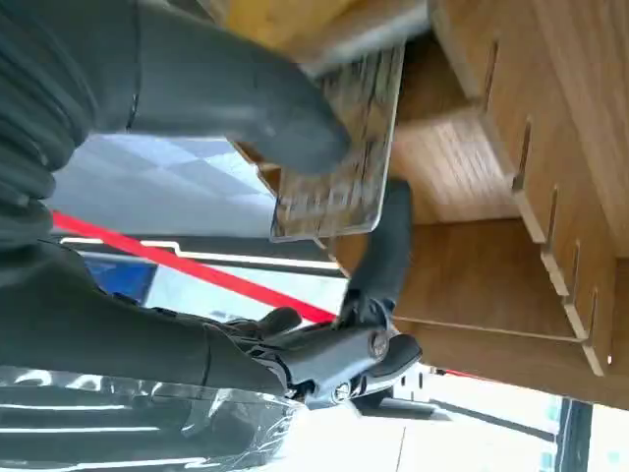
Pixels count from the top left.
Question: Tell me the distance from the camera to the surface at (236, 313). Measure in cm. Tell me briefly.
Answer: 418cm or so.

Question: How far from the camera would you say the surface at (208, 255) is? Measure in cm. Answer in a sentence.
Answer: That's 496cm.

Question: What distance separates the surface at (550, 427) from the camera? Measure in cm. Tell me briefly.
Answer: 302cm, roughly.

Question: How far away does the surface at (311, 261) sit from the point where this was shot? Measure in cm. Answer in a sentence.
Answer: The surface at (311, 261) sits about 375cm away.

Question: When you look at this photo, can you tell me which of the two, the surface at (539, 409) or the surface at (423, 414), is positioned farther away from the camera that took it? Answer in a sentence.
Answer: The surface at (539, 409) is deeper.

